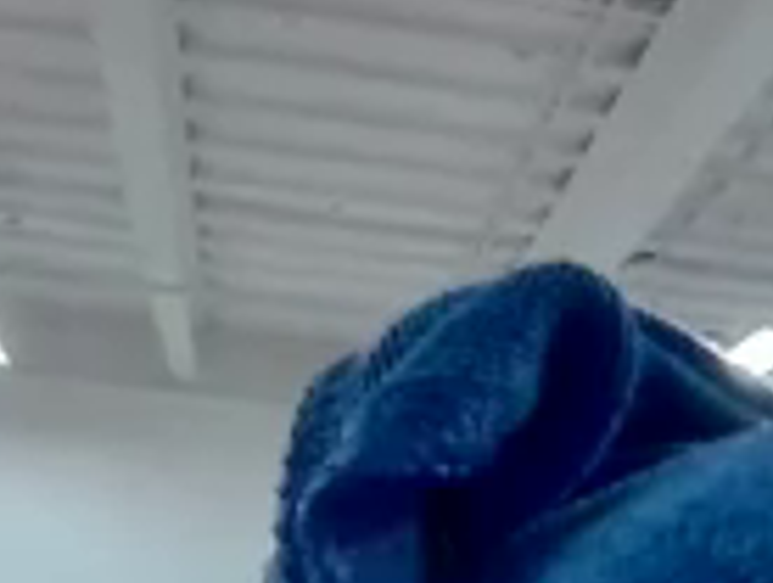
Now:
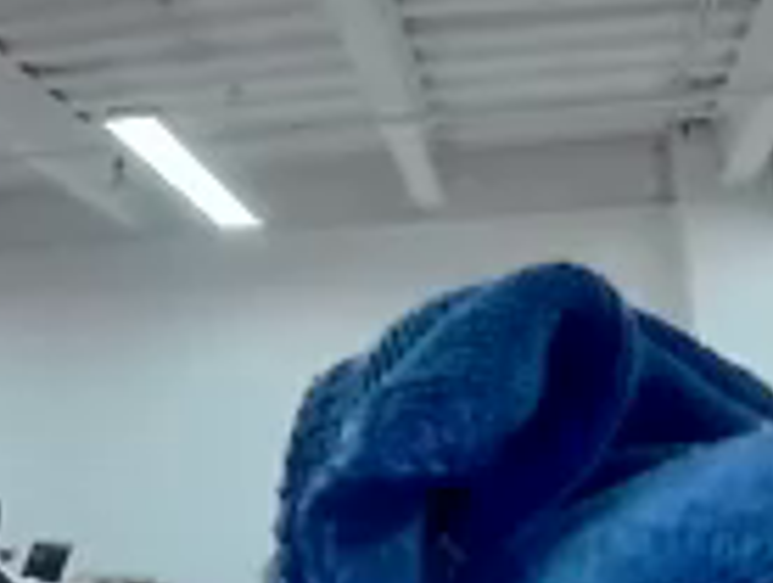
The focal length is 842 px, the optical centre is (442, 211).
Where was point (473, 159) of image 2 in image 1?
[234, 340]
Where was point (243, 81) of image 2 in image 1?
[23, 214]
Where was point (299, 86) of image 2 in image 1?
[76, 233]
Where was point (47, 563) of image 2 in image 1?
out of view
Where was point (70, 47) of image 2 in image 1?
out of view
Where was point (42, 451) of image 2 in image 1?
out of view
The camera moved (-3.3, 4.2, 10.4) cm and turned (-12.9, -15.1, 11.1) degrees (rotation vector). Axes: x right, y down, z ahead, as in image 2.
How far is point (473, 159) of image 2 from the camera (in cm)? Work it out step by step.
Match in image 1: (234, 340)
Lens distortion: small
Without the rotation = (234, 340) rotated by (12.9, 15.1, -11.1) degrees = (470, 164)
Parallax in y = 164 - 159 = 5 px, too small to triangulate
Depth by eye: about 421.7 cm
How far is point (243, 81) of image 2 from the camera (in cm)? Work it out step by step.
Match in image 1: (23, 214)
Lens distortion: too large to triangulate
Depth by eye: about 361.3 cm
